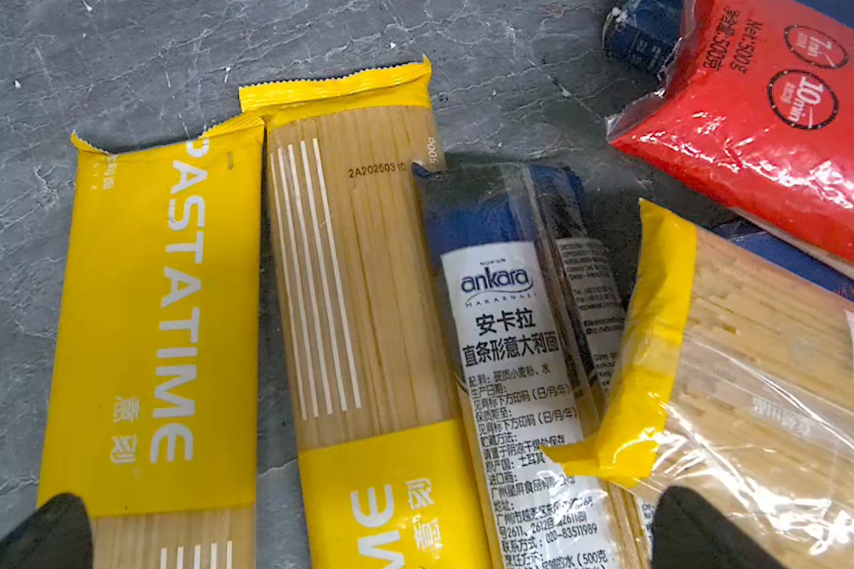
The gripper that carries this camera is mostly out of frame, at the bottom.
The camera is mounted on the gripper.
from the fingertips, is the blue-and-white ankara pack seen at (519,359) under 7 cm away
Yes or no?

no

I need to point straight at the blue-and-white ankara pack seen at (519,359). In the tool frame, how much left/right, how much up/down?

right by 5.4 cm; down by 5.1 cm

